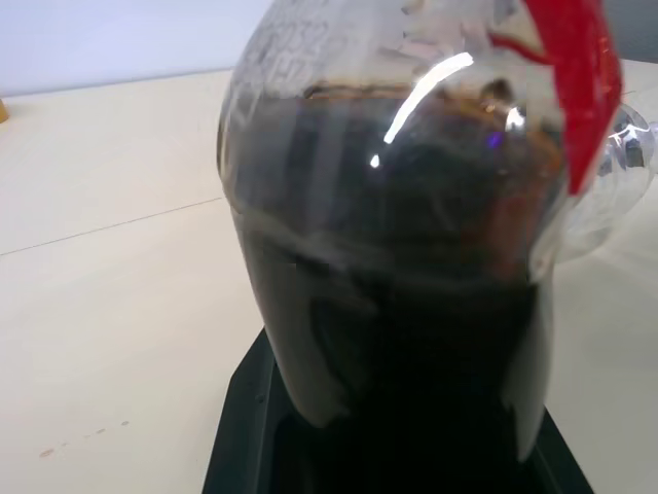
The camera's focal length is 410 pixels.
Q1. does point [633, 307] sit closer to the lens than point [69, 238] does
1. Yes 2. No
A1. 1.

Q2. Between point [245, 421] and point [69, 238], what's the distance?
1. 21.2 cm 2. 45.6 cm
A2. 1.

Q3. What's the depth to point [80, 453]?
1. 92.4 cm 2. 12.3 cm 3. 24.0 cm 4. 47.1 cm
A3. 2.

